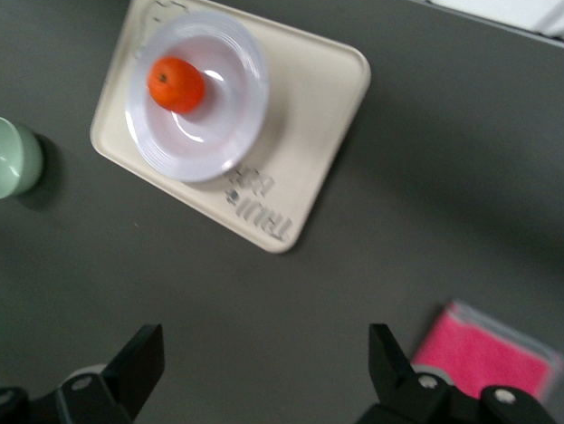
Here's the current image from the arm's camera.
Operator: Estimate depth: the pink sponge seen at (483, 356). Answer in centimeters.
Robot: I'd estimate 36.1 cm.
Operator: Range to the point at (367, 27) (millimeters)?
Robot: Maybe 409 mm.
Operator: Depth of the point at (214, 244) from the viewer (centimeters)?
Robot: It's about 49.2 cm away.
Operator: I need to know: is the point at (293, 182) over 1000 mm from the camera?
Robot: no
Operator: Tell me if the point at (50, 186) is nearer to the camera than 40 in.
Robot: yes
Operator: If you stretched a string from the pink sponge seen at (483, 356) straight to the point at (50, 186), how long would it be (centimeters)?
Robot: Roughly 68.9 cm in a straight line.
